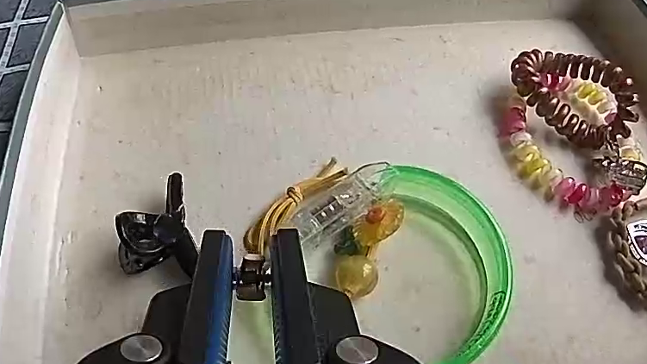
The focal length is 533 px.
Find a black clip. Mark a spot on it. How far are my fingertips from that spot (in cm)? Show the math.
Where the fingertips would meet: pixel (252, 248), depth ≈ 13.1 cm
Black clip: pixel (153, 233), depth ≈ 16.6 cm
Ahead = object depth − fingertip depth = 16.6 − 13.1 = 3.5 cm
Right of the fingertips ≈ -3.2 cm
Down from the fingertips ≈ 0.5 cm
Straight-line distance = √(ahead² + right² + down²) = √(3.5² + (-3.2)² + 0.5²) = 4.8 cm
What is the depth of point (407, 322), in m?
0.155
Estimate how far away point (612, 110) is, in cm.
19.2
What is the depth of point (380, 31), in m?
0.249
